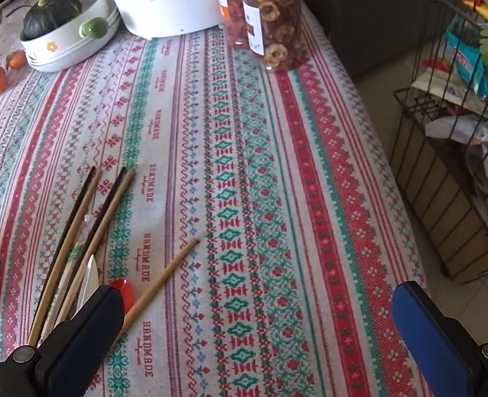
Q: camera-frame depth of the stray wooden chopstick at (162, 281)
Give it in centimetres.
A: Seen from the camera, the stray wooden chopstick at (162, 281) lies at a depth of 22.4 centimetres.
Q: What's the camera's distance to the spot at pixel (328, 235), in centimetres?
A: The range from the camera to the spot at pixel (328, 235) is 22.2 centimetres.
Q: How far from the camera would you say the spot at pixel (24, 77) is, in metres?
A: The estimated depth of the spot at pixel (24, 77) from the camera is 0.422 metres.
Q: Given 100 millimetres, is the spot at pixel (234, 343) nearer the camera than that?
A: Nope
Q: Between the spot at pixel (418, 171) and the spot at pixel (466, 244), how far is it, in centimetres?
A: In the real scene, the spot at pixel (466, 244) and the spot at pixel (418, 171) are separated by 13.8 centimetres, point to point.
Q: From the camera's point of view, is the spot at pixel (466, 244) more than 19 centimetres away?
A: Yep
